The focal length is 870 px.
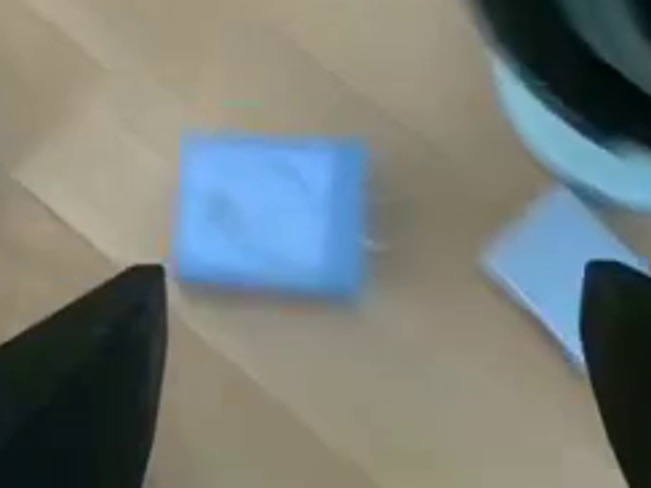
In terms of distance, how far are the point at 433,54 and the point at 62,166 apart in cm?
12.9

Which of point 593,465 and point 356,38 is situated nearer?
point 593,465

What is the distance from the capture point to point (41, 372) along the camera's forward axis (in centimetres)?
7.6

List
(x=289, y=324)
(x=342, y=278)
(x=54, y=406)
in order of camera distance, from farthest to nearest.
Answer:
(x=289, y=324) > (x=342, y=278) > (x=54, y=406)

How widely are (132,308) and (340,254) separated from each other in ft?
0.523

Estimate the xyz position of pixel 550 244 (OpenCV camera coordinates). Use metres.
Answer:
(0.068, -0.001, 0.265)

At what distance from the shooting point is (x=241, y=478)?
0.867 ft

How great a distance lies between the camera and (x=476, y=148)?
0.285 metres

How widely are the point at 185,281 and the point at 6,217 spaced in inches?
2.44

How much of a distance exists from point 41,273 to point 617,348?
0.213 metres

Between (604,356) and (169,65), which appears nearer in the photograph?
(604,356)

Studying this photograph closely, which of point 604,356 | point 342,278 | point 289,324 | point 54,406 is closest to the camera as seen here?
point 54,406

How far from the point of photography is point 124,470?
0.298 ft

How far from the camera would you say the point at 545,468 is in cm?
26.7

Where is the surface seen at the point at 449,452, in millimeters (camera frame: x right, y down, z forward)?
(37, 61, 267)

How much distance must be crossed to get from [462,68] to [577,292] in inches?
3.28

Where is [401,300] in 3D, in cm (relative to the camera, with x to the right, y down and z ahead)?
(2.4, 1.7, 27.5)

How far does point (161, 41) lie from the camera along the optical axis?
0.947 feet

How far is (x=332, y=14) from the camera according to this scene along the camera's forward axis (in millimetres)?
292

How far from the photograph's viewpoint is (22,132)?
0.925 ft

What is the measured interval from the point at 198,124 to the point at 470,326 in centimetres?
10.9

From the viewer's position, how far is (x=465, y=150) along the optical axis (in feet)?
0.934

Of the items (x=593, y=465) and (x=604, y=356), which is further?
(x=593, y=465)
